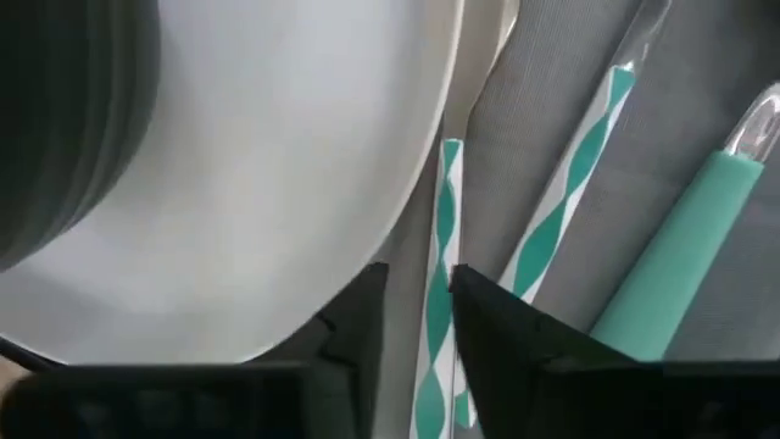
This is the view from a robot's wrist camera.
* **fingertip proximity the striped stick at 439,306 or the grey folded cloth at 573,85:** striped stick
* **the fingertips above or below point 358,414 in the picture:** above
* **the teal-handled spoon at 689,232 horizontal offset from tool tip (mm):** 67 right
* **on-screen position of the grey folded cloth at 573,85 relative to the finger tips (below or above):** above
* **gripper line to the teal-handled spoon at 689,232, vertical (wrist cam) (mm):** 17 up
